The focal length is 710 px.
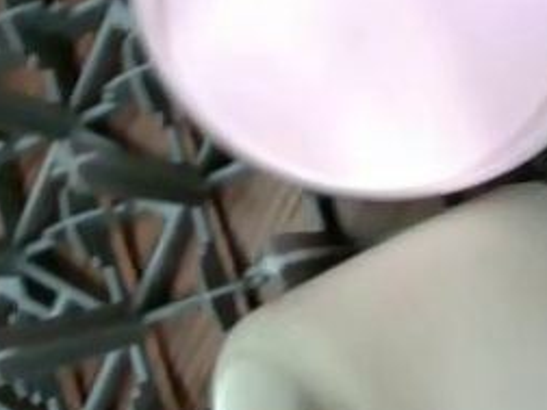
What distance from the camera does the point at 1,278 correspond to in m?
0.253

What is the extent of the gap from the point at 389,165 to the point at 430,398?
55 millimetres

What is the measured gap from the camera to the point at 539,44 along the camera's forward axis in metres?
0.133

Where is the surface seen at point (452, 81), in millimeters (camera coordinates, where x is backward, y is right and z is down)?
(-143, 35, -24)

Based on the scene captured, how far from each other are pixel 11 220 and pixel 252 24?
0.506ft

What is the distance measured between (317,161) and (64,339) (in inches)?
3.50

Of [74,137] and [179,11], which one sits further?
[74,137]

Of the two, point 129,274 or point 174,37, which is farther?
point 129,274

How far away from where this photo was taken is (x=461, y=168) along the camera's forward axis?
0.156 meters

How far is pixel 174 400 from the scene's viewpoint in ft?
0.824

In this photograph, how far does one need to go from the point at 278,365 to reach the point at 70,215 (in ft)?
0.480

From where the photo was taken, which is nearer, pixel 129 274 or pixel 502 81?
pixel 502 81

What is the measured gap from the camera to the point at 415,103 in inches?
5.84

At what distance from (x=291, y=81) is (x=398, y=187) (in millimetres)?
35

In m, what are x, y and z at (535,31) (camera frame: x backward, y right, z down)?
(-0.132, 0.047, -0.031)

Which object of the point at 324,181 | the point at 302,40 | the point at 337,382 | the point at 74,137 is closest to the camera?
the point at 337,382

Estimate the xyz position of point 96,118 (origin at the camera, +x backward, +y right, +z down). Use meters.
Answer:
(-0.252, -0.064, -0.031)

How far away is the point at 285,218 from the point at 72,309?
0.085 meters

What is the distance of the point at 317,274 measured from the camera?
0.521ft

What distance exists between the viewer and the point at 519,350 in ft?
0.443

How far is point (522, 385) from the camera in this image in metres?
0.133

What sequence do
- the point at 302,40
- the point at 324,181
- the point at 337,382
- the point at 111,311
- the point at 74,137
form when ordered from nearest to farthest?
the point at 337,382 < the point at 302,40 < the point at 324,181 < the point at 111,311 < the point at 74,137

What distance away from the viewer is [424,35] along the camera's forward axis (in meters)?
0.138
